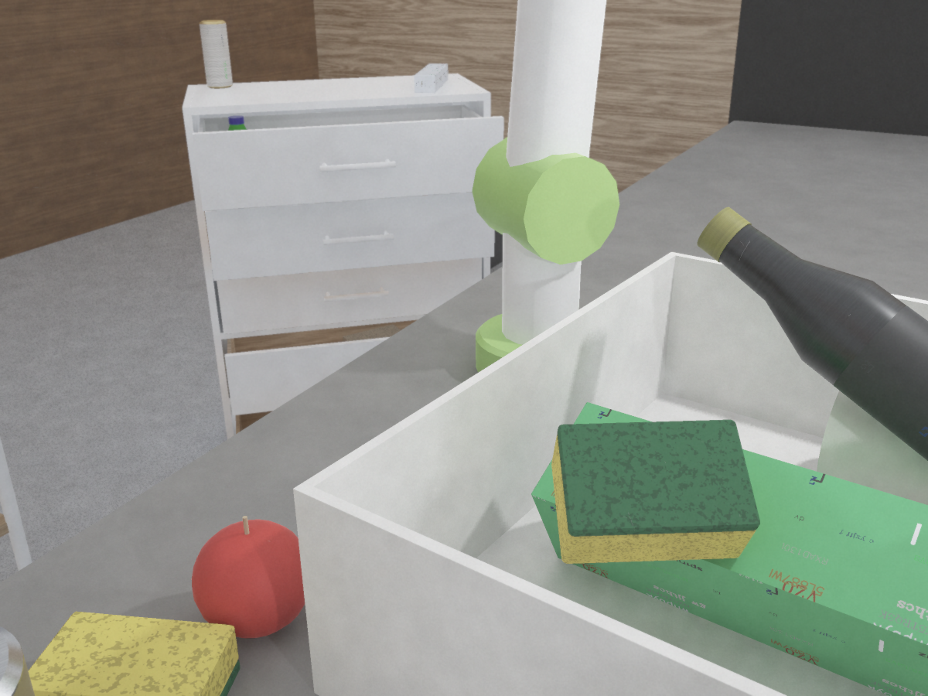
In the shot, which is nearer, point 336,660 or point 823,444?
point 336,660

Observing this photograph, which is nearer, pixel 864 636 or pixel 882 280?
pixel 864 636

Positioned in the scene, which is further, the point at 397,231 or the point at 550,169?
the point at 397,231

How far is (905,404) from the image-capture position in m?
0.488

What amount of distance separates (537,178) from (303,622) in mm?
353

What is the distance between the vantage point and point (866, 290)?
1.658 feet

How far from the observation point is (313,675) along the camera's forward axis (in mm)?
445

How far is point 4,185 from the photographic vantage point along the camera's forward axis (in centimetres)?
332.4

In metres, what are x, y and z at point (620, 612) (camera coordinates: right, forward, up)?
(0.086, 0.497, -0.145)

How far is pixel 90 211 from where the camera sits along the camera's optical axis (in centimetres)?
366.2

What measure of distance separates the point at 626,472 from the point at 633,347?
0.256 metres

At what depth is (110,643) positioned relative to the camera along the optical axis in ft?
1.454

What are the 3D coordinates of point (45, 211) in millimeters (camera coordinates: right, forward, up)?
(-1613, 3488, 526)

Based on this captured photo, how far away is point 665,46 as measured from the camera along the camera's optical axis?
12.058 feet

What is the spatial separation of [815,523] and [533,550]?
0.571 ft

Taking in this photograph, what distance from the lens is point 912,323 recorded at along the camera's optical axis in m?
0.495

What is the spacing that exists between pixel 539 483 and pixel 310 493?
0.480 feet

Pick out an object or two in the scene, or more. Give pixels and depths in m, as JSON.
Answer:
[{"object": "bottle", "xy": [836, 325], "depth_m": 0.502}]
